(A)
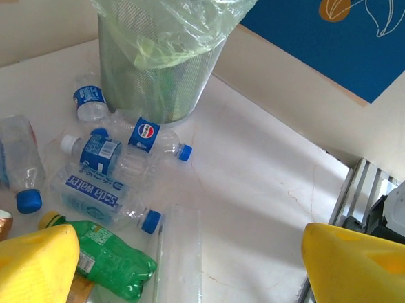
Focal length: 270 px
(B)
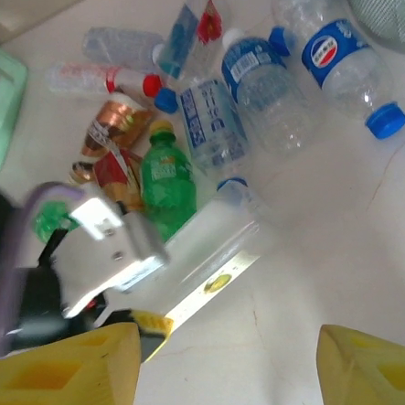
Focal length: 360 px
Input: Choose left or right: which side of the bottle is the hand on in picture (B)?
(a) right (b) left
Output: b
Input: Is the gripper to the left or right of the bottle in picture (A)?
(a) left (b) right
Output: b
